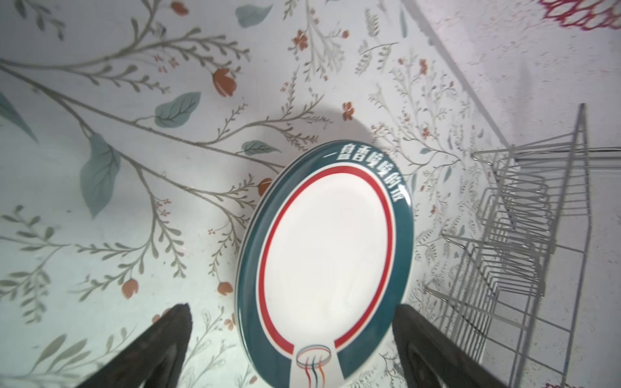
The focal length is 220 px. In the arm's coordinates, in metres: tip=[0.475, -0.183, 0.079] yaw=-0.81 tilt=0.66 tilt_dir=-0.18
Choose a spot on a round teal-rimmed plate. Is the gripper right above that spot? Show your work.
Round teal-rimmed plate: at (326, 253)
Spot straight below the gripper: (248, 273)
Gap right in the picture ≈ 0.089 m
Gap up in the picture ≈ -0.015 m, ignoring height (the point only appears above the landing spot because of the viewpoint)
Picture right, in the arm's axes = (cos(yaw), sin(yaw)) = (cos(-0.81), sin(-0.81)) = (0.689, -0.724)
Picture up, in the arm's axes = (-sin(yaw), cos(yaw)) = (0.724, 0.689)
Move = gap right × picture right + gap up × picture up = 0.089 × (0.689, -0.724) + (-0.015) × (0.724, 0.689) = (0.050, -0.075) m
Target = tip + move = (0.475, -0.183) + (0.050, -0.075) = (0.525, -0.258) m
Distance to move = √(0.050² + (-0.075)²) = 0.090 m
Lined up (within 0.02 m)? 0.090 ≥ 0.02, so no
